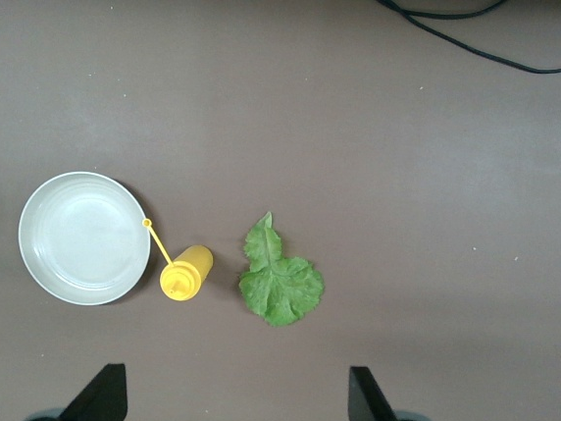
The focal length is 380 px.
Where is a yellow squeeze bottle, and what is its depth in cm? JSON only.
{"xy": [183, 273], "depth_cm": 42.3}
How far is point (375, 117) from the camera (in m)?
0.54
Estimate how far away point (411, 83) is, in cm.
53.7
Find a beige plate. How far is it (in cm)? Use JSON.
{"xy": [82, 237], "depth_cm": 56.8}
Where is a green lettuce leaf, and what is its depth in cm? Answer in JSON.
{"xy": [280, 280], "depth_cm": 56.0}
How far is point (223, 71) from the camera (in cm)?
54.2
